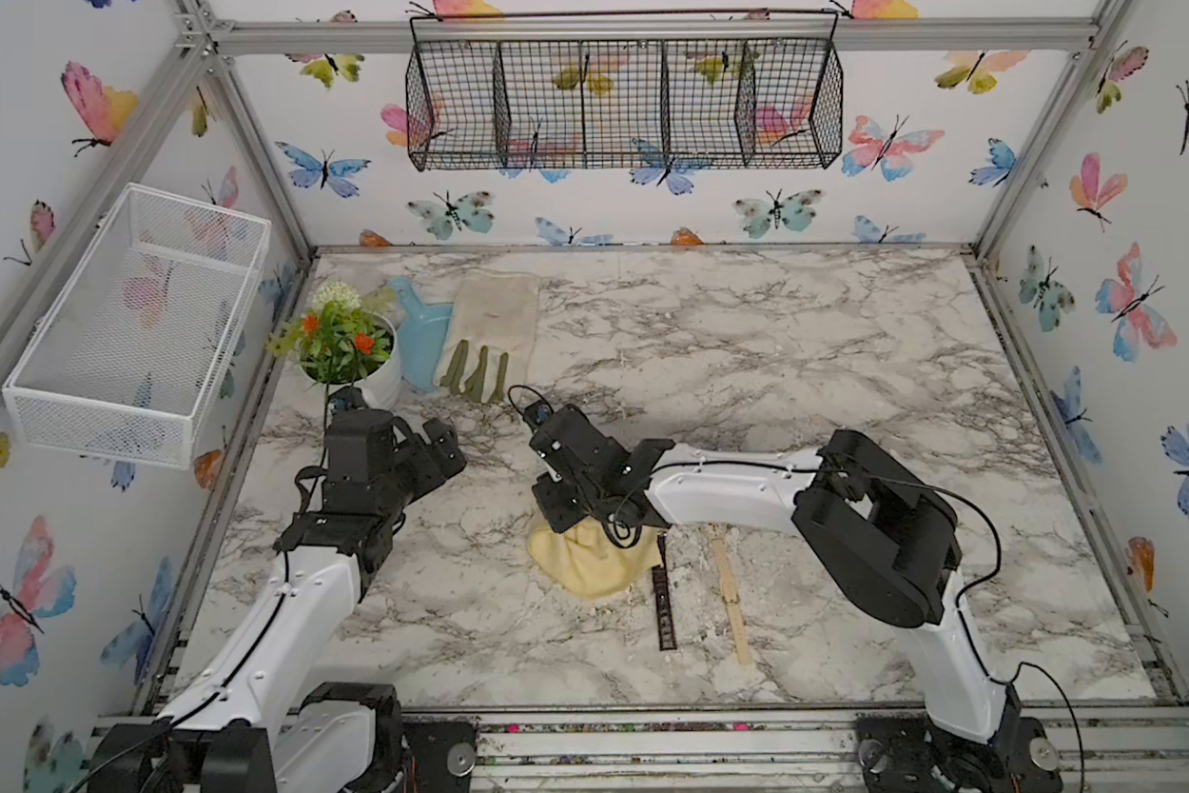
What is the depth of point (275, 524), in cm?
92.7
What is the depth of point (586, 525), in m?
0.904
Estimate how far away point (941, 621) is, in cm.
54.3
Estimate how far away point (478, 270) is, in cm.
119.9
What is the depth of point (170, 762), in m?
0.433
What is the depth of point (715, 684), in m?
0.806
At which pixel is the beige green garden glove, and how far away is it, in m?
(495, 313), 1.119 m
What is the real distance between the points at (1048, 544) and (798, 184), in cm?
62.3
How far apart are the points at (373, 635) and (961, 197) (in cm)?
108.7
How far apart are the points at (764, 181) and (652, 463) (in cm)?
63.9
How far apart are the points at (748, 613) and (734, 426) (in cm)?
25.7
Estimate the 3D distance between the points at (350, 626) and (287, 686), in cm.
38.8
